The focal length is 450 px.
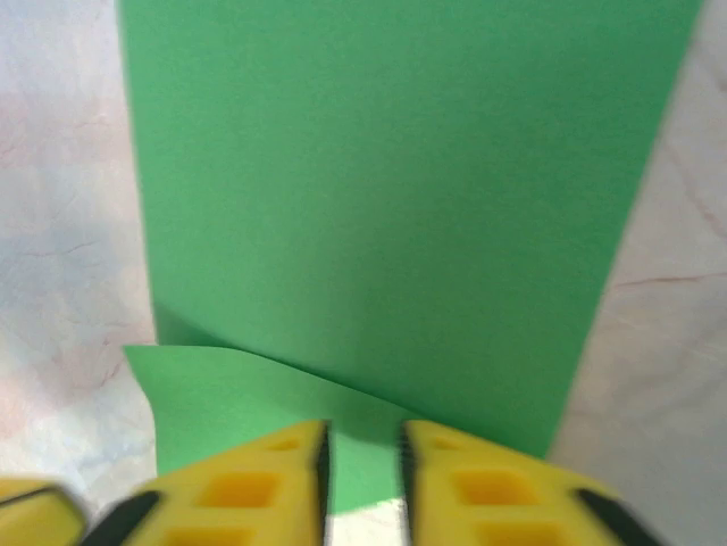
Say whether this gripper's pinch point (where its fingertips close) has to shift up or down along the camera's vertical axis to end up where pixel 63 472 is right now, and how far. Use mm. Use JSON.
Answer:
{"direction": "down", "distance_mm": 52}

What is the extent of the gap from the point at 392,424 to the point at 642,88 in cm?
7.5

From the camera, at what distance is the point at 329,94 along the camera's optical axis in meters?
0.08

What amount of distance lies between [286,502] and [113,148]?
0.336 feet

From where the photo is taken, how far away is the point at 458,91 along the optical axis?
0.07 m

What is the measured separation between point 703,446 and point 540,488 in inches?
1.14

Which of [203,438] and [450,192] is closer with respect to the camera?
[450,192]

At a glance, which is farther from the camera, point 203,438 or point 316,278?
point 203,438

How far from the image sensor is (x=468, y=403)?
87 millimetres

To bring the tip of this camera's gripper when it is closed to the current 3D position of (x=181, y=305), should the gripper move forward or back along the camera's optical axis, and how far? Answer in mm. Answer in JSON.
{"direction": "forward", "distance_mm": 29}

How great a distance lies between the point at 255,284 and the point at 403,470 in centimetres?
5.3

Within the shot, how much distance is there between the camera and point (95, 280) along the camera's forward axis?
13.9cm

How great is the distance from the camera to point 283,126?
0.09 metres

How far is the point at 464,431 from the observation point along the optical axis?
8.9 cm

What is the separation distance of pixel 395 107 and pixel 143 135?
0.07m

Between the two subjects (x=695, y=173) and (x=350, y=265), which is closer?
(x=695, y=173)

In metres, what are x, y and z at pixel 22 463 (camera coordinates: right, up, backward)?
(-0.163, -0.092, -0.215)

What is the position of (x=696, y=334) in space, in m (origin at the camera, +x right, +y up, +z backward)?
(0.050, -0.009, -0.065)

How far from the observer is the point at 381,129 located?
0.08 meters

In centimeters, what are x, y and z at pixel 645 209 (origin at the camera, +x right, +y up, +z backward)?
(4.2, 0.9, -6.4)

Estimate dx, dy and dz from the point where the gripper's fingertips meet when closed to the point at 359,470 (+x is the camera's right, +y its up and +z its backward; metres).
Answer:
(-0.001, -0.011, -0.012)

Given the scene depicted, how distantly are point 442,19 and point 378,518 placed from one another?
0.11 meters

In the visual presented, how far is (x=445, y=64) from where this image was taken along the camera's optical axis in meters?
0.07

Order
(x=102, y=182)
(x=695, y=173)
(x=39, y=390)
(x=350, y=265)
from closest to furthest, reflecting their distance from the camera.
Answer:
(x=695, y=173) < (x=350, y=265) < (x=102, y=182) < (x=39, y=390)

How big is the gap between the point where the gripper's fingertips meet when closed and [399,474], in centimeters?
1.0

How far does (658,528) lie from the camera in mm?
76

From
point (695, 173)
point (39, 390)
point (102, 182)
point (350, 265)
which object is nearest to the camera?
point (695, 173)
